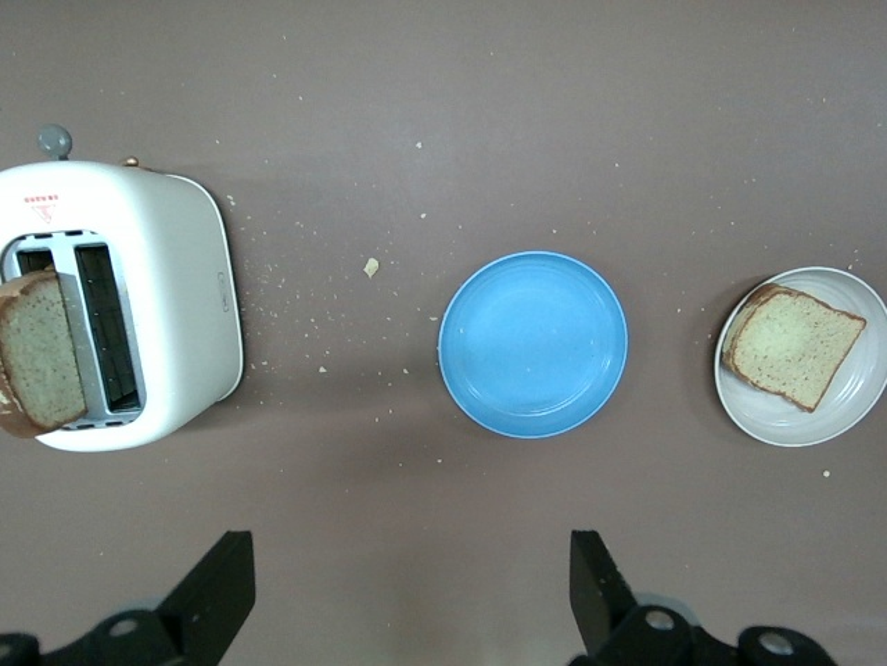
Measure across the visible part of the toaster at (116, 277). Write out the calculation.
Physical span ≈ 21.4 cm
Edge pixels: (97, 162), (145, 442)
Span in pixels = sqrt((145 - 97)^2 + (442 - 162)^2) = 284 px
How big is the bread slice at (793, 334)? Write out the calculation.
Physical span ≈ 10.7 cm
Edge pixels: (765, 391), (811, 298)
Span in pixels = sqrt((811 - 765)^2 + (391 - 298)^2) = 104 px
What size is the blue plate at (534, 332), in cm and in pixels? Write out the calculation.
Physical span ≈ 19.9 cm
Edge pixels: (440, 344), (627, 344)
Span in pixels = 627 - 440 = 187 px
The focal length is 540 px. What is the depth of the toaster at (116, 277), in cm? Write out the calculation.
Distance from the camera = focal length * physical span / span in pixels = 540 * 21.4 / 284 = 40.7 cm
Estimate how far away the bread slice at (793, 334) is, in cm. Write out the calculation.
Distance from the camera = focal length * physical span / span in pixels = 540 * 10.7 / 104 = 55.6 cm
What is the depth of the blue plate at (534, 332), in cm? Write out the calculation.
Distance from the camera = focal length * physical span / span in pixels = 540 * 19.9 / 187 = 57.5 cm
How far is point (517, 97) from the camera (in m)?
0.539
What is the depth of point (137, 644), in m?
0.098
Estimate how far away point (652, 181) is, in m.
0.560
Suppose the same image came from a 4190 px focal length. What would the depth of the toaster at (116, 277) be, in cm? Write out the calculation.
Distance from the camera = focal length * physical span / span in pixels = 4190 * 21.4 / 284 = 315.7 cm
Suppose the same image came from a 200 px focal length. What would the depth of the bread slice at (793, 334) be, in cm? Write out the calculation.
Distance from the camera = focal length * physical span / span in pixels = 200 * 10.7 / 104 = 20.6 cm
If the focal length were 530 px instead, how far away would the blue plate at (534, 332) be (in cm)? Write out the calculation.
Distance from the camera = focal length * physical span / span in pixels = 530 * 19.9 / 187 = 56.4 cm
